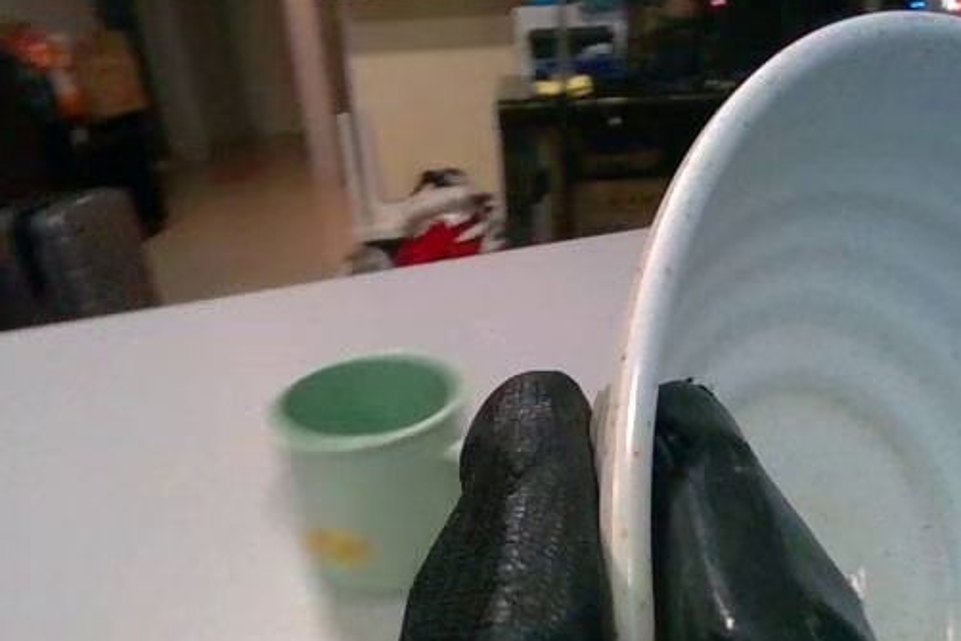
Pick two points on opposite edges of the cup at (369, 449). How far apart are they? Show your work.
Real span ≈ 10.3 cm
Edge pixels: (369, 356), (369, 596)
Apparent span = 596 − 356 = 240 px
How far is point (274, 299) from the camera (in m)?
0.707
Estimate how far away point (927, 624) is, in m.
0.140
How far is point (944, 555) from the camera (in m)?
0.143
